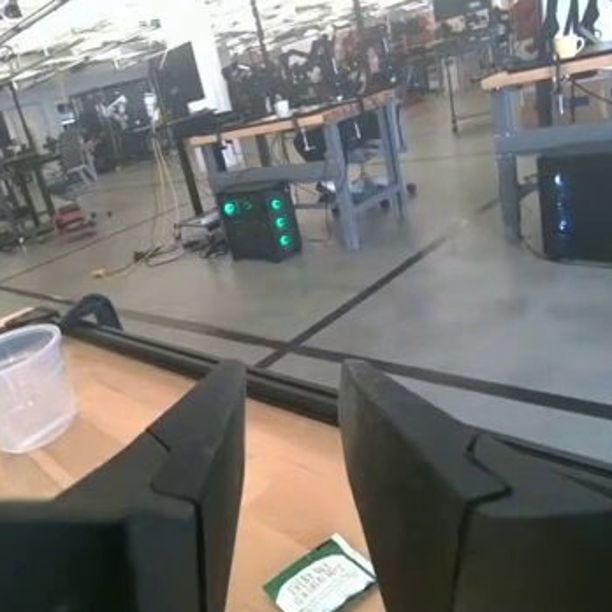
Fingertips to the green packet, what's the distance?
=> 9.1 inches
